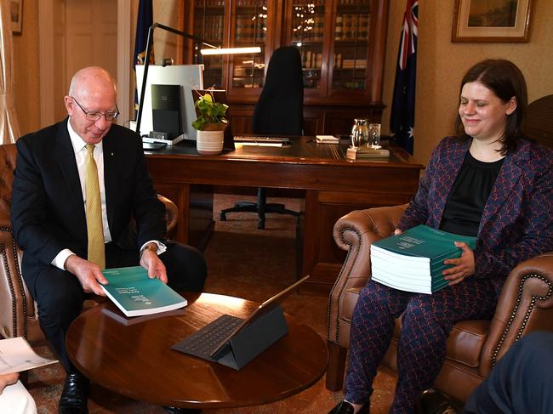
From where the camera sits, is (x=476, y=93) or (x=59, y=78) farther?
(x=59, y=78)

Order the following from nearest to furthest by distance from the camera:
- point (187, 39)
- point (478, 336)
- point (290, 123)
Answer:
1. point (478, 336)
2. point (290, 123)
3. point (187, 39)

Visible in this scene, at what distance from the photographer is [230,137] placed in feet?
10.6

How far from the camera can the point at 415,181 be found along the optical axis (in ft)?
9.57

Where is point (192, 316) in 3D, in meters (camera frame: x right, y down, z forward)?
(-0.24, 0.31, 1.61)

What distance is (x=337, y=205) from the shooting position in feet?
9.77

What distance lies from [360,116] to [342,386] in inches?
143

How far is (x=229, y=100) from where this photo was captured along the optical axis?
552cm

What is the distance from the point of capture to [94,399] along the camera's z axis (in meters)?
1.94

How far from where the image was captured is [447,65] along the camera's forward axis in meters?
5.52

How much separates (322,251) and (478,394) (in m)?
1.74

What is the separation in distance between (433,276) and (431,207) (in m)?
0.40

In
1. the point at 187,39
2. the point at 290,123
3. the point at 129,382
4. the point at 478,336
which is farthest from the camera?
the point at 187,39

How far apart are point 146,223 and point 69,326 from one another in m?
0.55

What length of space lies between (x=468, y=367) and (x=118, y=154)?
4.67ft

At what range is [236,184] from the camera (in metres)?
3.01

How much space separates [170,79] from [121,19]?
2943mm

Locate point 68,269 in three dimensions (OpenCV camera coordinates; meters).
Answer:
(-0.66, 0.20, 1.80)

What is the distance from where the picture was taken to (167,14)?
19.2ft

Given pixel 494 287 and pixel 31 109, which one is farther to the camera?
pixel 31 109

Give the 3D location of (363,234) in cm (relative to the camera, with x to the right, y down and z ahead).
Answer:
(32, 10, 206)

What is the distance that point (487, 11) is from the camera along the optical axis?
207 inches

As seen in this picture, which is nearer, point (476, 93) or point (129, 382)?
point (129, 382)
